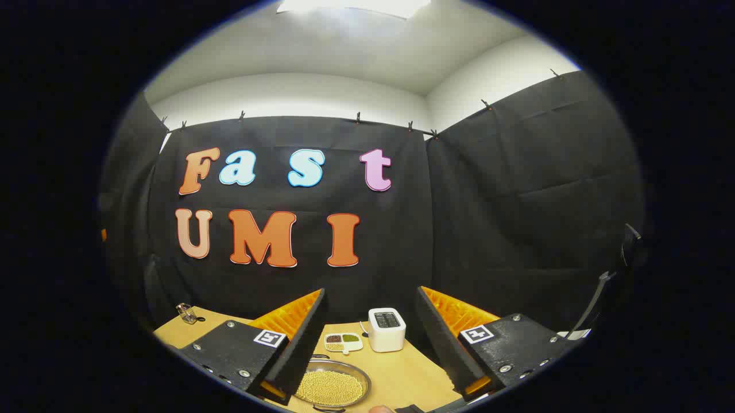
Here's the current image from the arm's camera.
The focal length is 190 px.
In terms of depth, which comes first from the camera: pixel (488, 228) or pixel (422, 339)? pixel (488, 228)
Is the camera closer to pixel (387, 87) than to pixel (330, 223)? Reply YES or NO. NO
Can you tell if pixel (363, 82) is closer to the camera than pixel (502, 151)? Reply YES or NO. NO
Let me know the depth of pixel (341, 105). Give it in centimeters. Say it as you would aloud. two hundred eight centimetres
